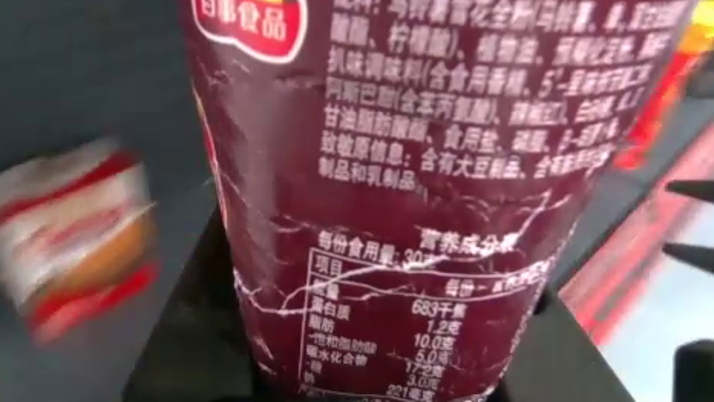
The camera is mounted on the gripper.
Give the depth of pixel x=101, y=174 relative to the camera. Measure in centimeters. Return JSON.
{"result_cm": 35.6}
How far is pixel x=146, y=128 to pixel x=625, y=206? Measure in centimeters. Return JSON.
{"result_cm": 58.1}
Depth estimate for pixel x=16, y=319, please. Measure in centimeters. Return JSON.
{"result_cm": 39.3}
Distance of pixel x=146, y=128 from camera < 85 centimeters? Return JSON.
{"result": true}
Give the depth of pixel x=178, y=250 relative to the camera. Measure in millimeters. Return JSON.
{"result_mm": 477}
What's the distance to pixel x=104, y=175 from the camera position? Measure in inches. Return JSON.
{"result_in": 14.0}
